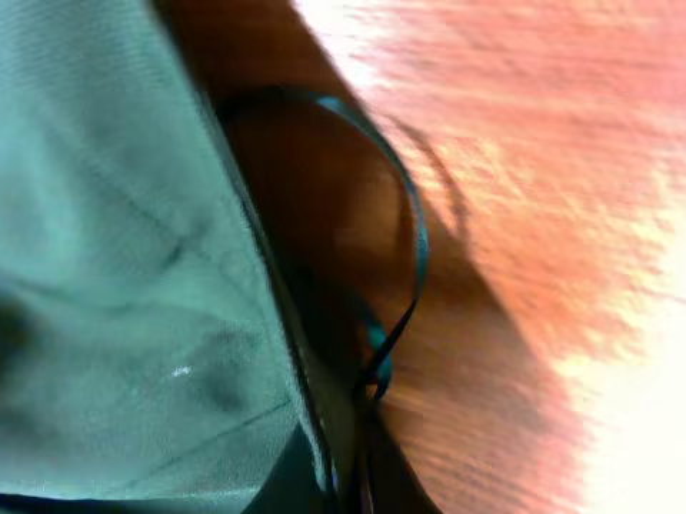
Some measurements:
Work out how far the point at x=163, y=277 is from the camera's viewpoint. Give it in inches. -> 4.2 inches
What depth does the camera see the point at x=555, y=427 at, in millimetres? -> 86 millimetres
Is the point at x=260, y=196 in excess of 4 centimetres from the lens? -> Yes
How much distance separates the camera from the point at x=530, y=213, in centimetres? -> 7.5 centimetres
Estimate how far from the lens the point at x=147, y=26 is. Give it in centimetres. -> 8.8 centimetres
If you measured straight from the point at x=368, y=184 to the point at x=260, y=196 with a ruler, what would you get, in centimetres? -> 2.4 centimetres
